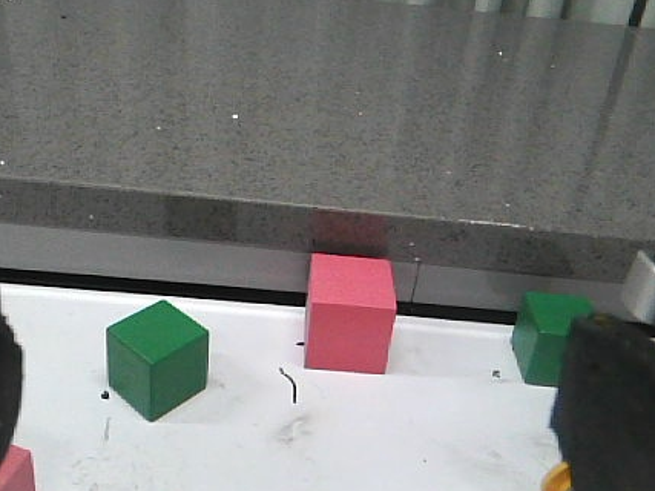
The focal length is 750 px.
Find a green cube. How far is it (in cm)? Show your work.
Position in the image: (157, 346)
Opposite edges: (110, 386), (204, 328)
Span in the image = √((204 − 110)² + (386 − 328)²) = 110 px
Physical span ≈ 7.4 cm
Depth = focal length × physical span / span in the image = 750 × 7.4 / 110 = 50.5 cm
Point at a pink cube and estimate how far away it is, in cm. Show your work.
Position in the image: (352, 307)
Opposite edges: (345, 371), (355, 256)
Span in the image = √((355 − 345)² + (371 − 256)²) = 115 px
Physical span ≈ 8.3 cm
Depth = focal length × physical span / span in the image = 750 × 8.3 / 115 = 54.1 cm
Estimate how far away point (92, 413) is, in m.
0.485
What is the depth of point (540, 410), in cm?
52.7
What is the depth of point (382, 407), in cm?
51.6
